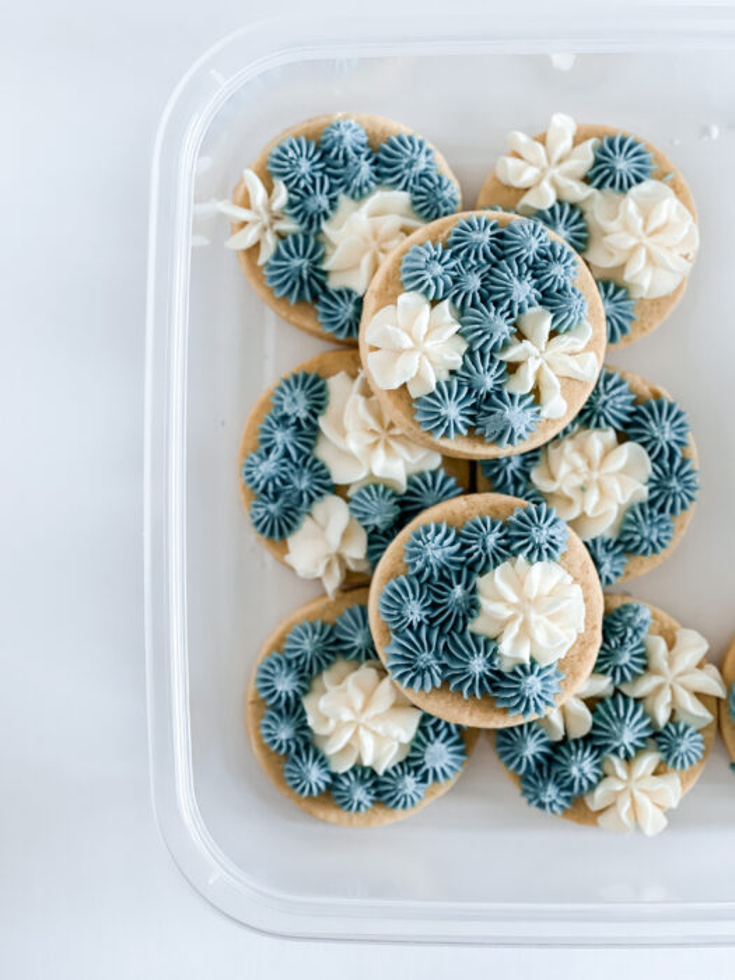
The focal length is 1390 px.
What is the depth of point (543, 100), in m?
0.407
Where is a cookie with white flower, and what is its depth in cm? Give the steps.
Position in the image: (483, 335)
Edges: (427, 444), (536, 223)
Size in the image = √((536 − 427)² + (444 − 223)²) = 246 px
Actual size ≈ 6.4 cm
Depth = focal length × actual size ÷ size in the image = 1390 × 6.4 ÷ 246 = 36.2 cm
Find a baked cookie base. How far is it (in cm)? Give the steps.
Position in the image: (707, 700)
Edges: (595, 826), (679, 625)
Size in the image = √((679 − 595)² + (826 − 625)²) = 218 px
Actual size ≈ 6.2 cm
Depth = focal length × actual size ÷ size in the image = 1390 × 6.2 ÷ 218 = 39.5 cm
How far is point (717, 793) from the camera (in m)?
0.401
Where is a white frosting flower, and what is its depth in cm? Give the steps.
Position in the image: (366, 438)
Edges: (326, 381), (405, 489)
Size in the image = √((405 − 326)² + (489 − 381)²) = 134 px
Actual size ≈ 3.7 cm
Depth = focal length × actual size ÷ size in the image = 1390 × 3.7 ÷ 134 = 38.4 cm
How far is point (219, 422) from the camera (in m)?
0.407
